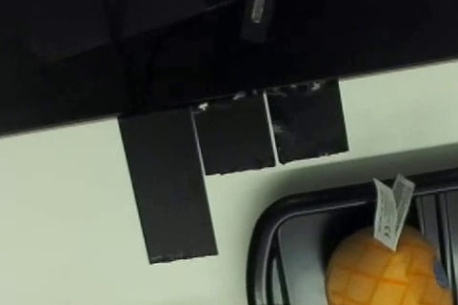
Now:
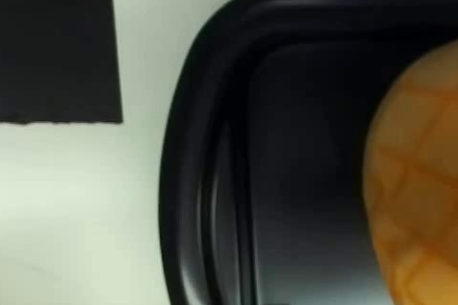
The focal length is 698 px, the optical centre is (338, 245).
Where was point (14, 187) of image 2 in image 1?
[168, 291]
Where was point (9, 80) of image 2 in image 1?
[161, 242]
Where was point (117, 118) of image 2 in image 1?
[215, 252]
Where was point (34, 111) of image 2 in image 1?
[174, 255]
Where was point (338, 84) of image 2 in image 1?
[320, 223]
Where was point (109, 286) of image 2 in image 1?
out of view
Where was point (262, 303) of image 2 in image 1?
out of view
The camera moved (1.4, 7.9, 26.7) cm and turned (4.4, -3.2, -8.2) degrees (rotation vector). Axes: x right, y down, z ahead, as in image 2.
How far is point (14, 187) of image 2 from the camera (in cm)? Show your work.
Match in image 1: (168, 291)
Lens distortion: small
Corrected for the turn = (168, 291) rotated by (-4.4, 3.2, 8.2) degrees = (199, 322)
Disparity in x = 199 - 14 = 185 px
Pixels from centre = 199 - 338 = -139 px
Depth = (focal length * move right - pixels from centre * move ahead) / disparity = (698 * 1.4 - (-139) * 26.7) / 185 = (977.2 - (-3711.3)) / 185 = 4688.5 / 185 = 25.3 cm
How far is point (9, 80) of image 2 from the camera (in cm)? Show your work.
Match in image 1: (161, 242)
Lens distortion: small
Corrected for the turn = (161, 242) rotated by (-4.4, 3.2, 8.2) degrees = (200, 273)
Disparity in y = 273 - 80 = 193 px
Pixels from centre = 273 - 245 = 28 px
Depth = (focal length * move down - pixels from centre * move ahead) / disparity = (698 * 7.9 - 28 * 26.7) / 193 = (5514.2 - 747.6) / 193 = 4766.6 / 193 = 24.7 cm
